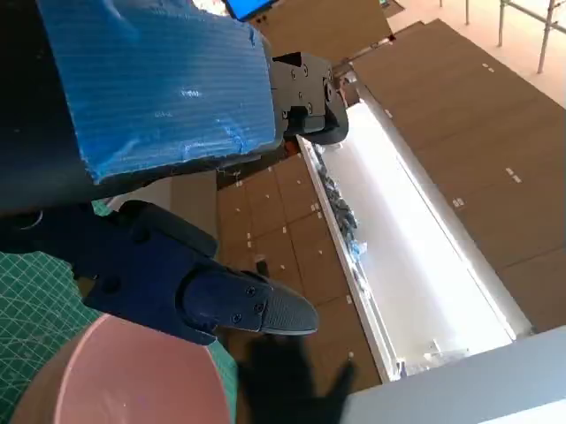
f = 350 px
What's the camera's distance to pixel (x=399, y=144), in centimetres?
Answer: It's about 252.2 cm away.
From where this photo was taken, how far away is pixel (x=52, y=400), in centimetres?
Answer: Its depth is about 20.3 cm.
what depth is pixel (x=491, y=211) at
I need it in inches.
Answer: 70.5 in.
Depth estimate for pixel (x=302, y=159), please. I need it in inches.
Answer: 105.5 in from the camera.
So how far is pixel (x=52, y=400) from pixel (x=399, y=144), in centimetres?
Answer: Best guess: 259.7 cm.
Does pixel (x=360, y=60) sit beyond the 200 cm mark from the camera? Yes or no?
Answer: Yes.
